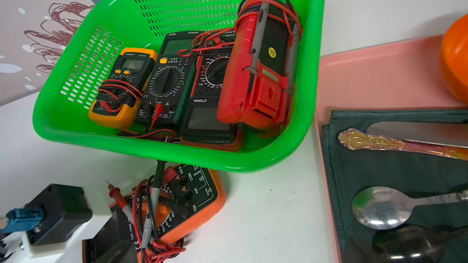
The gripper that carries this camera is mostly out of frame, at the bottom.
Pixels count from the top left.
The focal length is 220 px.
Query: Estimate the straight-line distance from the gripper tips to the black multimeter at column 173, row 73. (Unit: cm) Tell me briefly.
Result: Looks like 26.3 cm.
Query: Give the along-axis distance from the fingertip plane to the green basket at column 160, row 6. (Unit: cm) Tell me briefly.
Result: 34.1 cm ahead.
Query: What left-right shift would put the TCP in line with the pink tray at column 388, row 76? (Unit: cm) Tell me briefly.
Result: Just about 19.2 cm to the right.
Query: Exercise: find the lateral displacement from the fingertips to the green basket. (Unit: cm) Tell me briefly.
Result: Approximately 13.2 cm to the left.
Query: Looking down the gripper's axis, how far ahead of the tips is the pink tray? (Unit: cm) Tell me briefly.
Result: 21.7 cm forward.
